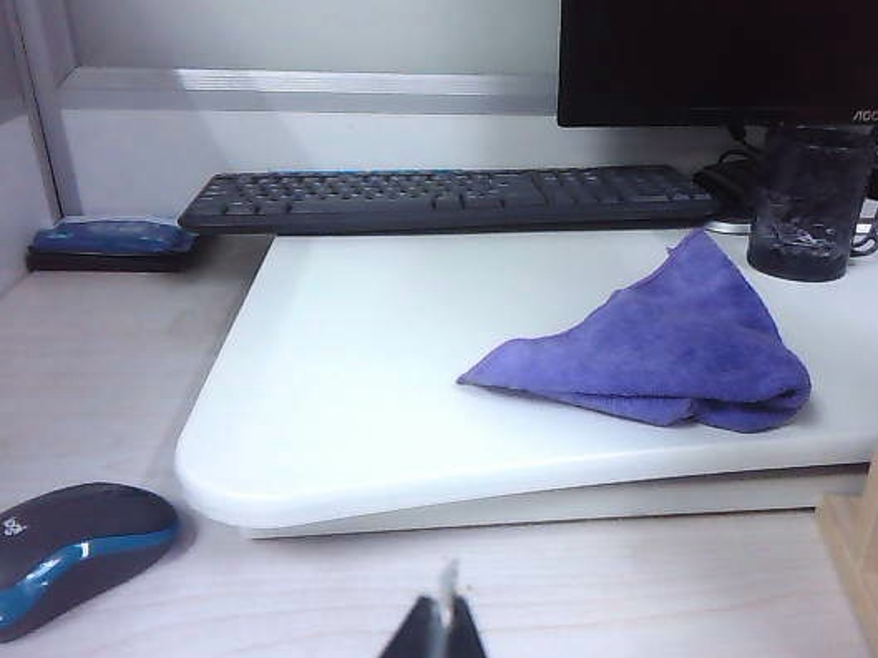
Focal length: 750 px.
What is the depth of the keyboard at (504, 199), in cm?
61.6
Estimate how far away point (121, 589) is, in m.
0.333
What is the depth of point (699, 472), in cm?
36.4
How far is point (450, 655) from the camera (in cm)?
8.6
